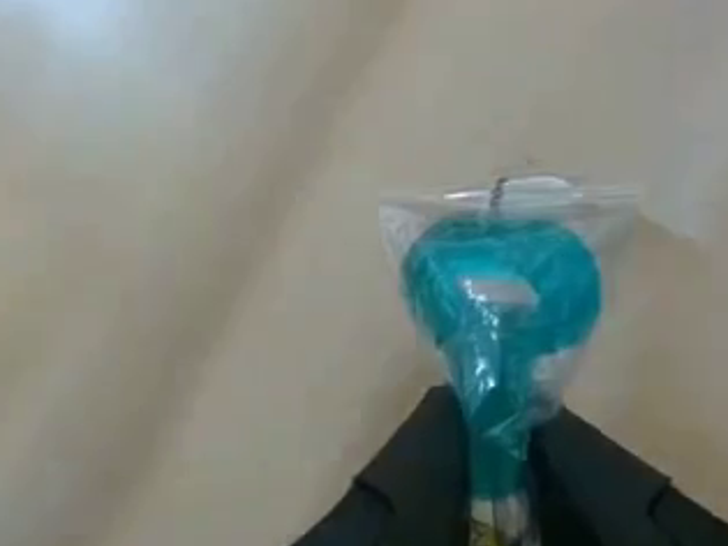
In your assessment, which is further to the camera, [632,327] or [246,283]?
[246,283]

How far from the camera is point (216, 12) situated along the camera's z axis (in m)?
0.210

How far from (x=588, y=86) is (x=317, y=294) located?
3.24 inches

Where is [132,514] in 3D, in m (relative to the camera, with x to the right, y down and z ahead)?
(-0.059, 0.063, 0.197)

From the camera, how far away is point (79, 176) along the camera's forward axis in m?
0.217

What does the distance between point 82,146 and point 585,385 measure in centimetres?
15.2

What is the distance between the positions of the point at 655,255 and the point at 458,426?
93mm

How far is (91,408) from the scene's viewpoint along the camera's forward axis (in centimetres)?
20.5

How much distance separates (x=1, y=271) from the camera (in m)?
0.221

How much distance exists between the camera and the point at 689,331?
159mm

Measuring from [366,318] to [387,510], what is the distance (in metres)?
0.115

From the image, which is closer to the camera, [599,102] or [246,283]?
[599,102]

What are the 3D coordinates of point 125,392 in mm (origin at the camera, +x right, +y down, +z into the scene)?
(-62, 32, 203)

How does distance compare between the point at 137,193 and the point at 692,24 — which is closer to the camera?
the point at 692,24

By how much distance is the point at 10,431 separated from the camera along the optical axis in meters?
0.213

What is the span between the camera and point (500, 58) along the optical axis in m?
0.182

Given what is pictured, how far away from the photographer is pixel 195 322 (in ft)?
0.652

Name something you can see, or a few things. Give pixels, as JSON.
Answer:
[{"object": "clear wrapper", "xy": [502, 294]}]
